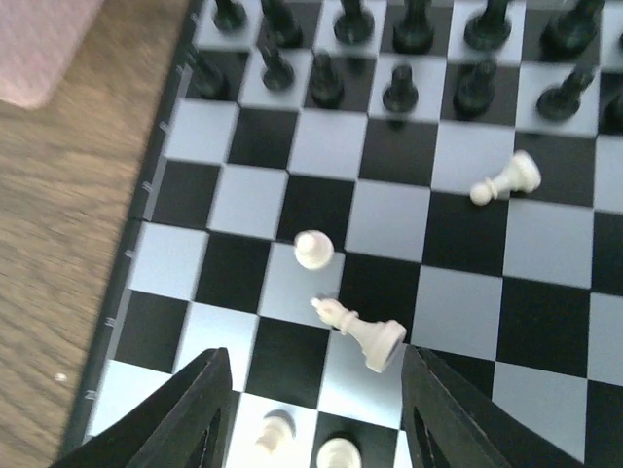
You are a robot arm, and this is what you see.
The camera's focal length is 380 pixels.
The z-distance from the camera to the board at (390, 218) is sixteen centimetres.
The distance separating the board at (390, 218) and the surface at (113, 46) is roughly twenty centimetres.
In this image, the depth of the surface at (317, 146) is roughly seventeen centimetres.
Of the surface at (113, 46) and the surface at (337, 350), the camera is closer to the surface at (337, 350).
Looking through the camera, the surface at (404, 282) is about fifteen centimetres away.
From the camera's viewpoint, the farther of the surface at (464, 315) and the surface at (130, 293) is the surface at (130, 293).
